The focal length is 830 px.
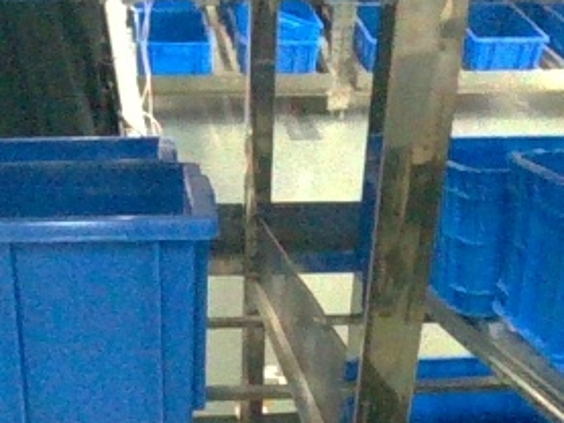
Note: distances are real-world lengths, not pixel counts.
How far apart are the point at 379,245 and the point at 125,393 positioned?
225 mm

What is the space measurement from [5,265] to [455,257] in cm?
55.0

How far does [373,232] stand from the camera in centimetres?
49.3

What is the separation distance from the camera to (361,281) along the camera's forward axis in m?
0.515

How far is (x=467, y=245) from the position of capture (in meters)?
0.917

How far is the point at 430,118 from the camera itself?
457 mm

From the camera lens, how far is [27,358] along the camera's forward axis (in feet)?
1.854

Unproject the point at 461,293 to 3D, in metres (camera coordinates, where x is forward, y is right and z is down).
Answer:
(0.933, 0.200, 0.094)

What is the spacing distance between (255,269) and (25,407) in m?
0.654

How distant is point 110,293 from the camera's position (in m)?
0.561

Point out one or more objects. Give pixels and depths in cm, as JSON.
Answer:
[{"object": "shelf", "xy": [400, 336], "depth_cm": 49.8}]

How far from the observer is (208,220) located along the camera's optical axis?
55.8 centimetres

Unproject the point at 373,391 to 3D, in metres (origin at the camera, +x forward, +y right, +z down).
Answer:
(0.513, 0.058, 0.114)

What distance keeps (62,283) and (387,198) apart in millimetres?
229

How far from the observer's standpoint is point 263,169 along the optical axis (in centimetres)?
119.8
